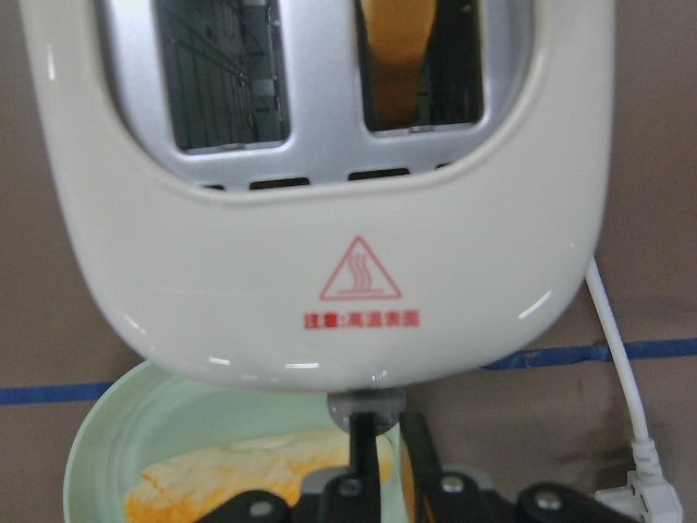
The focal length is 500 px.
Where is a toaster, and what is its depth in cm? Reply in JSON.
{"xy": [349, 219], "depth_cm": 10.9}
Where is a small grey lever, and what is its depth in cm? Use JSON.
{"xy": [366, 404], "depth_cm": 14.2}
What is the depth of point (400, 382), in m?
0.119
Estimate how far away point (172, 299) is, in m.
0.113
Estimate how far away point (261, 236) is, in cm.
11.0
